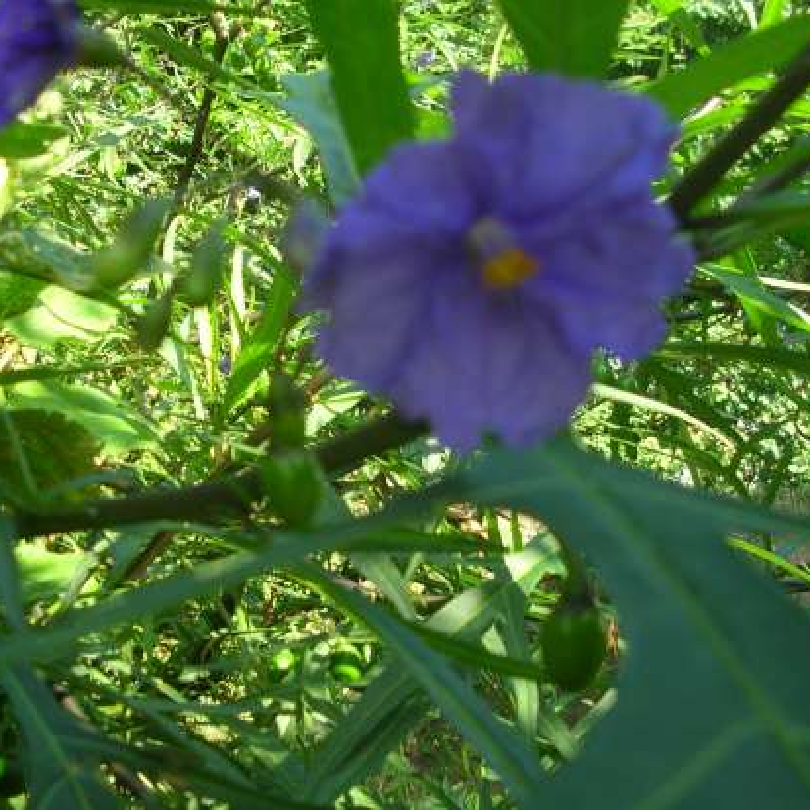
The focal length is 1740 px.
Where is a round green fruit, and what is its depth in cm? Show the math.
Location: (573, 646)
Edge pixels: (569, 691), (577, 605)
Size in pixels = sqrt((577 - 569)**2 + (691 - 605)**2) = 86 px
True size ~ 1.5 cm
Distance = focal length * true size / size in pixels = 1740 * 1.5 / 86 = 30.3 cm
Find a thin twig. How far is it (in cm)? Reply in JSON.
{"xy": [151, 503], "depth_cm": 27.6}
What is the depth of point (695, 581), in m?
0.212
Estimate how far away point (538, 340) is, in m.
0.265
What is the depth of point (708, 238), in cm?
26.8
